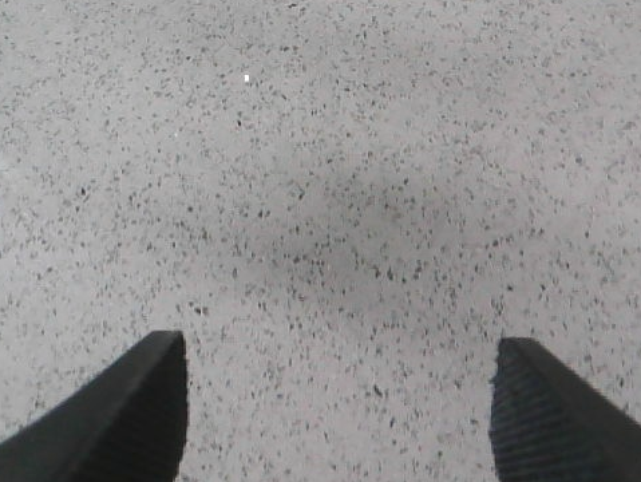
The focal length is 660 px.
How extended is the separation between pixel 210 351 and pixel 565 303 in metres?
0.152

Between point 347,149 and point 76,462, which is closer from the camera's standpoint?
point 76,462

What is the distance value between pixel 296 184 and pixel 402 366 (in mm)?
96

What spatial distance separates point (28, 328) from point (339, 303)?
138 mm

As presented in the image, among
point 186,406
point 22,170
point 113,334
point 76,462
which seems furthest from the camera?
point 22,170

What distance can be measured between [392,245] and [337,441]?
8.6 cm

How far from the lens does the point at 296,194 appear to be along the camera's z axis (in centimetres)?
30.5

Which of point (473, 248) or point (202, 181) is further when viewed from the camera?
point (202, 181)

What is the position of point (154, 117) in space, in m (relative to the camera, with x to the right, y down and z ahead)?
(-0.081, -0.061, 0.325)

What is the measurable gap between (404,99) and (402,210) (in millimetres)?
57

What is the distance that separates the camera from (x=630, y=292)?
0.904ft

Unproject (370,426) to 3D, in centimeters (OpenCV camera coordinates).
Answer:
(2.0, 7.5, 27.1)

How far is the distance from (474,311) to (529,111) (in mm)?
99

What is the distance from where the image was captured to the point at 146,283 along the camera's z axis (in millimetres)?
300

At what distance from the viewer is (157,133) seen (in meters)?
0.322

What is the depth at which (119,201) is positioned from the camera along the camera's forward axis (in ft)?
1.027

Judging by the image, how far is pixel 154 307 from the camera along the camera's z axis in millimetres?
296

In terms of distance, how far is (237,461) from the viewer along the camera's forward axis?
10.73 inches

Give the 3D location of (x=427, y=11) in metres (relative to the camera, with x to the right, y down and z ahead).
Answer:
(0.054, -0.115, 0.326)

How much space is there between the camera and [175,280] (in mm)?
299

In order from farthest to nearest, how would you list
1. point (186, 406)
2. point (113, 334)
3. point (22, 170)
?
point (22, 170) → point (113, 334) → point (186, 406)

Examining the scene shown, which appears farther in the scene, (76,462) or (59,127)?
(59,127)

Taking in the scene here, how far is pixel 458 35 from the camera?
321 millimetres
